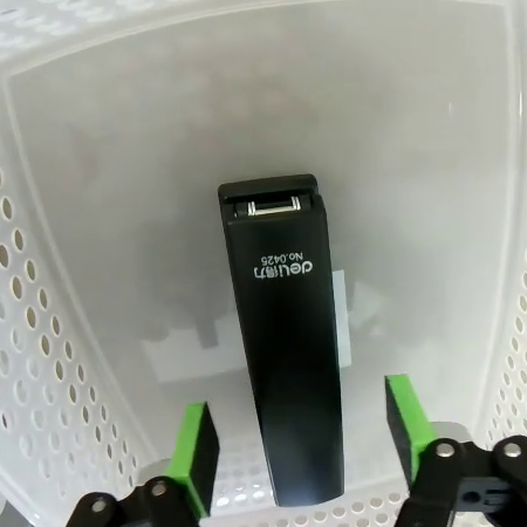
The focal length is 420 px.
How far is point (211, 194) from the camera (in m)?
0.144
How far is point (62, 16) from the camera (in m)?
0.090
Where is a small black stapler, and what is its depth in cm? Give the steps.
Pixel: (287, 350)
Edge pixels: (245, 348), (336, 333)
Size in the image = sqrt((336 - 245)^2 + (348 - 333)^2) = 92 px
True size ≈ 3.1 cm
Distance = focal length * true size / size in the image = 420 * 3.1 / 92 = 14.2 cm
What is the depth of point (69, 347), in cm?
15.4
